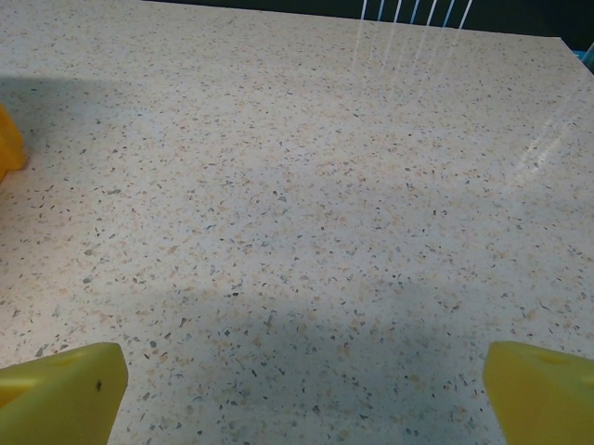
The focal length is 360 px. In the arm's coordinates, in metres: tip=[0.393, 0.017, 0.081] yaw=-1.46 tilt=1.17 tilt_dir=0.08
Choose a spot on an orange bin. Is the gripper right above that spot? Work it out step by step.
Orange bin: pixel (8, 144)
Going straight down, the gripper lands at: (289, 424)
Offset right in the picture ≈ -0.169 m
Offset up in the picture ≈ 0.139 m
Picture right, in the arm's axes = (cos(yaw), sin(yaw)) = (cos(-1.46), sin(-1.46)) = (0.111, -0.994)
Picture up, in the arm's axes = (-sin(yaw), cos(yaw)) = (0.994, 0.111)
Move = offset right · picture right + offset up · picture up = -0.169 · (0.111, -0.994) + 0.139 · (0.994, 0.111) = (0.119, 0.183) m
Target = tip + move = (0.393, 0.017) + (0.119, 0.183) = (0.512, 0.200) m
Length of the move = √(0.119² + 0.183²) = 0.218 m
Lined up (within 0.02 m)? 0.218 ≥ 0.02, so no
